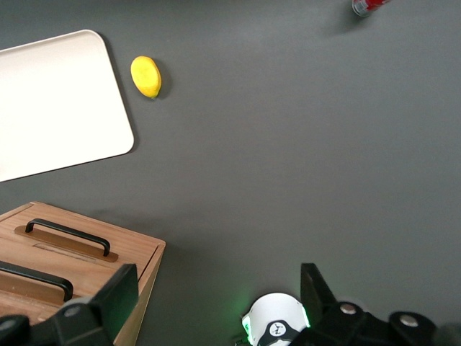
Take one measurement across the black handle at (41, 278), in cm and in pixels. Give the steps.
True size ≈ 12.0 cm
Endpoints: (6, 262), (72, 293)
Size in the image = sqrt((72 - 6)^2 + (293 - 262)^2) = 73 px
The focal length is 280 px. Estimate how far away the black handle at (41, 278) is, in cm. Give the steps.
Depth = focal length * true size / size in the image = 280 * 12.0 / 73 = 46.0 cm
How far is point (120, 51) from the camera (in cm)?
59.6
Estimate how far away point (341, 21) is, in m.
0.59
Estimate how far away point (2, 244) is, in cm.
51.4
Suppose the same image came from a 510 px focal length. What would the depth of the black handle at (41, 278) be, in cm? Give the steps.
Depth = focal length * true size / size in the image = 510 * 12.0 / 73 = 83.8 cm
